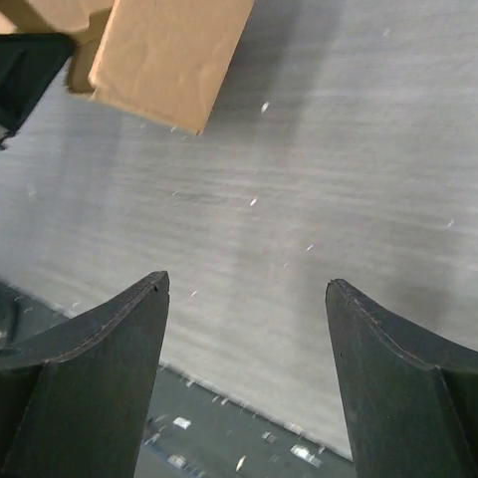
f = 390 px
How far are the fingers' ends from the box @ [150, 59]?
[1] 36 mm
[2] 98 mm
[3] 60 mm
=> 2
